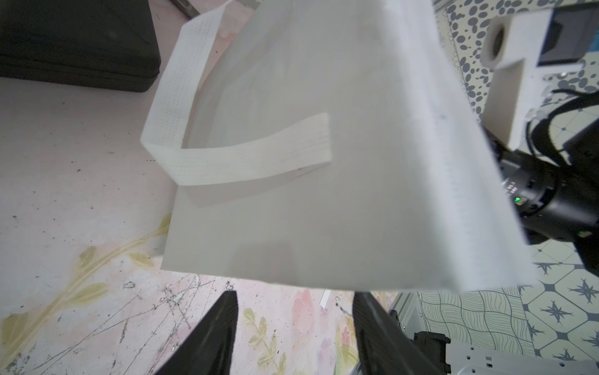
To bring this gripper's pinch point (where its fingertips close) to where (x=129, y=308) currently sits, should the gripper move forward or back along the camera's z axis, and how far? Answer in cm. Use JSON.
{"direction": "forward", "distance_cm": 11.3}

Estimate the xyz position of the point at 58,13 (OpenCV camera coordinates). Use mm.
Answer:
(-183, -122, 162)

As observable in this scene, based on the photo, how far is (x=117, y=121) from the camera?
0.748ft

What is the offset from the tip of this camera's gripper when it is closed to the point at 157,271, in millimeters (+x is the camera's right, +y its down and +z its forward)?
(-151, 40, 134)

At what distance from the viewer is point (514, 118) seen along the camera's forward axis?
0.152 meters

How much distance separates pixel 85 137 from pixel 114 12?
0.368 ft

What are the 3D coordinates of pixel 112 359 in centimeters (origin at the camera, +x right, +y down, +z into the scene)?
(-17.0, 15.3, 19.4)

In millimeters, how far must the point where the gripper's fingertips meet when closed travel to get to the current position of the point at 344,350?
432

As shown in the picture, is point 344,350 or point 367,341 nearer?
point 367,341

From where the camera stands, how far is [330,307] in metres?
0.416

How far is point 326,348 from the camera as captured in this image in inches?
15.26

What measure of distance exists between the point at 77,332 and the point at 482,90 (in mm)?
859

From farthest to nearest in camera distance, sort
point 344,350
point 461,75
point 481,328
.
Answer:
point 481,328, point 461,75, point 344,350

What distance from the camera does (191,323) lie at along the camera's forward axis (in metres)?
0.244

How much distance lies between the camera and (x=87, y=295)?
0.625ft

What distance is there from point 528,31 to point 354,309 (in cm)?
19.7

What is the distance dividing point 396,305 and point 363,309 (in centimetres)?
65.9

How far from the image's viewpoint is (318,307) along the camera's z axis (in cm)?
39.2

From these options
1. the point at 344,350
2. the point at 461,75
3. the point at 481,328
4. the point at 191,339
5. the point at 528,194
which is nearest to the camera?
the point at 191,339

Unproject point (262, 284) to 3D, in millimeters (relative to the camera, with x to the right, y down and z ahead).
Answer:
(-50, 144, 319)

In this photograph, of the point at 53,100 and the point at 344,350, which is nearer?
the point at 53,100

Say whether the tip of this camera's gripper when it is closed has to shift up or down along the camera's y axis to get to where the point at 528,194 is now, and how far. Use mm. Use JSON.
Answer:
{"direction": "up", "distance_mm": 41}

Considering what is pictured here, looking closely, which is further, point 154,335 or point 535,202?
point 154,335

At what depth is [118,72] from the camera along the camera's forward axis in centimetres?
20.3

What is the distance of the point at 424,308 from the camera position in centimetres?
74.6

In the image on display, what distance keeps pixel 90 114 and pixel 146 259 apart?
0.151 meters

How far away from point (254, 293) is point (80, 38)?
31.5 cm
